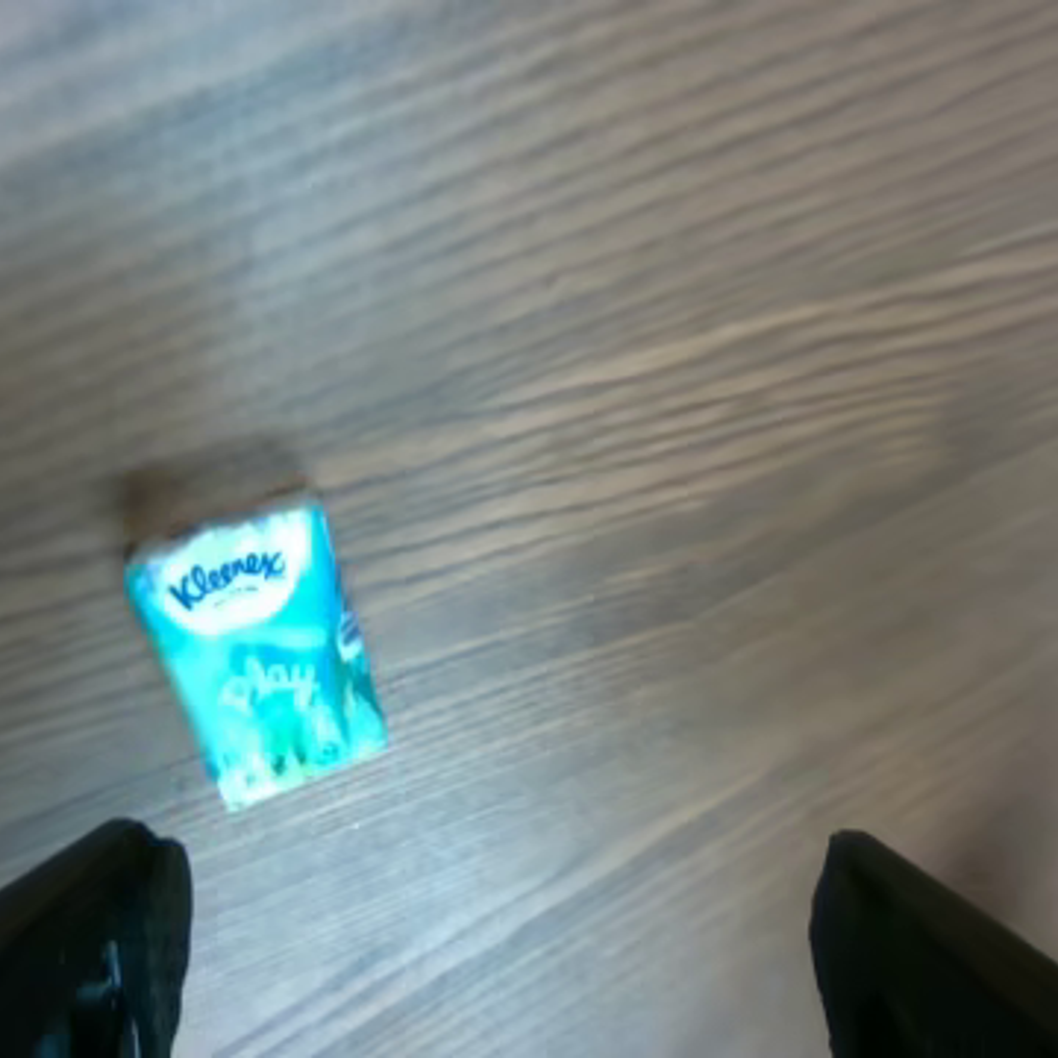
Looking at the picture, what's the actual width of the pale green packet? (in meters) -> 0.048 m
How long is the pale green packet from one end to the other? (in meters) -> 0.073 m
